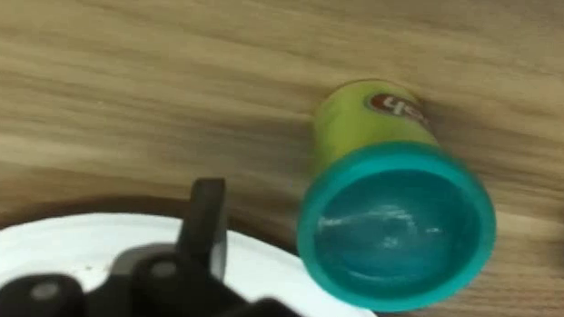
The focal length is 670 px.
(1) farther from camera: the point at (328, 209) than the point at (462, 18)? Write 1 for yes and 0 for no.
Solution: 0
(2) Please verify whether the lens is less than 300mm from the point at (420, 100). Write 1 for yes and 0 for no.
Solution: 1
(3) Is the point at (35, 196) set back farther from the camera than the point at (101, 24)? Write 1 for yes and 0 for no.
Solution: 1
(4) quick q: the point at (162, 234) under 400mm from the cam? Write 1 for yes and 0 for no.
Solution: 1
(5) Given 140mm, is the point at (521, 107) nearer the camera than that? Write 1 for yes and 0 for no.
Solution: 0
